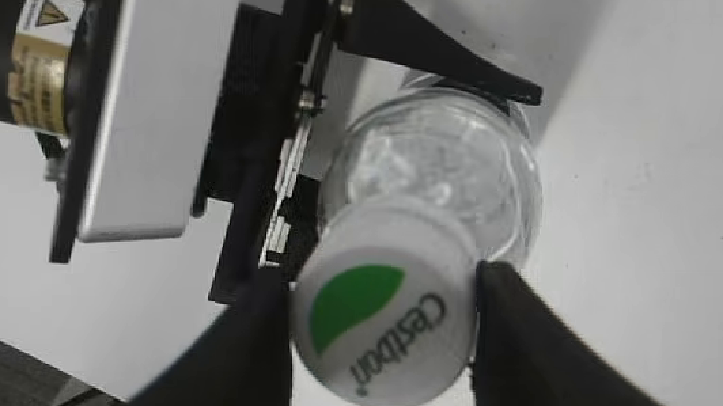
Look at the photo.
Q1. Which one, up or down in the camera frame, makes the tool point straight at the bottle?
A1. Up in the wrist-cam view.

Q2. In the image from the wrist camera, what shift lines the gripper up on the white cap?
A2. Just 0.0 centimeters to the left and 1.0 centimeters up.

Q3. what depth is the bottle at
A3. It's roughly 10.6 centimeters from the lens.

